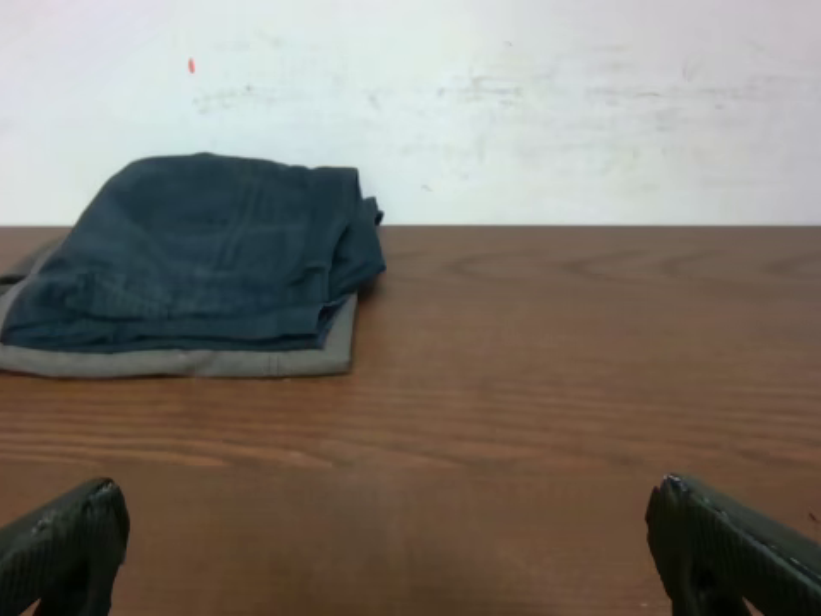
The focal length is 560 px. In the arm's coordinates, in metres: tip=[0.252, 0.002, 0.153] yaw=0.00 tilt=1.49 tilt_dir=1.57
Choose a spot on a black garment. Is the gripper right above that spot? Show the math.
Black garment: at (212, 257)
Spot straight below the gripper: below the image
Offset right in the image ~ -0.141 m
Offset up in the image ~ 0.339 m
Image right, in the arm's axes = (cos(yaw), sin(yaw)) = (cos(0.00), sin(0.00)) = (1.000, 0.000)
Image up, in the arm's axes = (-sin(yaw), cos(yaw)) = (0.000, 1.000)
Move = offset right * image right + offset up * image up = -0.141 * (1.000, 0.000) + 0.339 * (0.000, 1.000) = (-0.141, 0.339) m
New position = tip + move = (0.252, 0.002) + (-0.141, 0.339) = (0.111, 0.341) m
Distance to move = sqrt((-0.141)**2 + 0.339**2) = 0.367 m
Lined up (within 0.02 m)? 0.367 >= 0.02, so no
